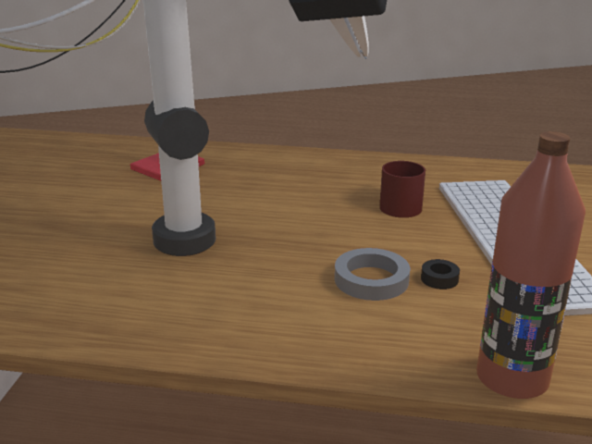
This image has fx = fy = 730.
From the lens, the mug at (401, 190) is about 1250 mm away.
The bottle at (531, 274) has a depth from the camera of 778 mm.
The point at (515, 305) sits 802 mm from the camera.
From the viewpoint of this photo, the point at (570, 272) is 789 mm away.
